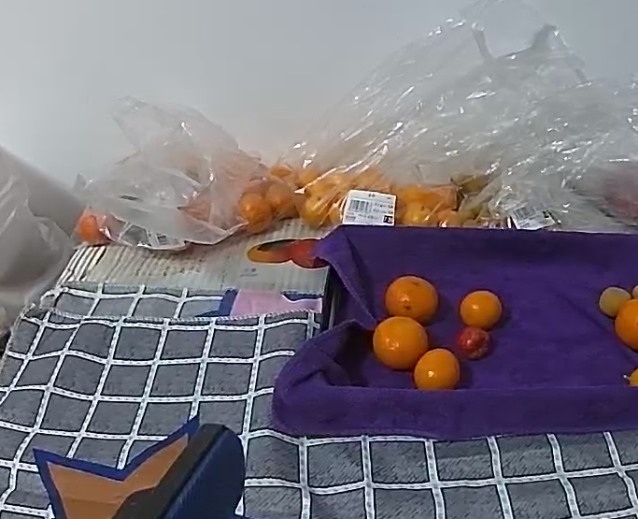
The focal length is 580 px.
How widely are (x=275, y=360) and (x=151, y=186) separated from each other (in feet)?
0.559

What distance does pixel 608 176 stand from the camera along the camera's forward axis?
0.489 meters

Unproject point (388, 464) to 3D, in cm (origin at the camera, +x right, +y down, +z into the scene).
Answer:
(4.1, 13.1, 35.2)

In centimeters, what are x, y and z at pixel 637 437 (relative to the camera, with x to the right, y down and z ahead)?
(21.8, 12.6, 34.4)

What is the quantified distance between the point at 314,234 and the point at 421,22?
0.249 metres

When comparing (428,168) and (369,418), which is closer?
(369,418)

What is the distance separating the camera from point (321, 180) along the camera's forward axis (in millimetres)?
590

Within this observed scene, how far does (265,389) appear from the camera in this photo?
0.406m

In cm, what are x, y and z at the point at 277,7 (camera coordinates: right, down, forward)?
(-5.4, -26.3, 57.1)

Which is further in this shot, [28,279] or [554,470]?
[28,279]

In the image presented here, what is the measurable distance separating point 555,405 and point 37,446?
14.42 inches

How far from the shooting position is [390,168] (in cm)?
57.5

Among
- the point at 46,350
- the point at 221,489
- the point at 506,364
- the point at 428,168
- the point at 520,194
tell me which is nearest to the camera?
the point at 221,489

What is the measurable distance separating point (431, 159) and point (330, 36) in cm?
17.3

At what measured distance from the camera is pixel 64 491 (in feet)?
1.108

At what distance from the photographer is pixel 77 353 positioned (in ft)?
1.469

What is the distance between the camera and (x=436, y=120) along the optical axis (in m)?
0.559

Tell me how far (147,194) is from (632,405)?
40.4cm

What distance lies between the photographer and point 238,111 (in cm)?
63.7

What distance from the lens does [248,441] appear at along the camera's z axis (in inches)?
14.49

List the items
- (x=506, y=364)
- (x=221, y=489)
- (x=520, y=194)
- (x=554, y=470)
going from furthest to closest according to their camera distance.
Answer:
(x=520, y=194) > (x=506, y=364) > (x=554, y=470) > (x=221, y=489)

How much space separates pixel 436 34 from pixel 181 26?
11.11 inches

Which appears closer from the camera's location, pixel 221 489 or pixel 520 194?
pixel 221 489
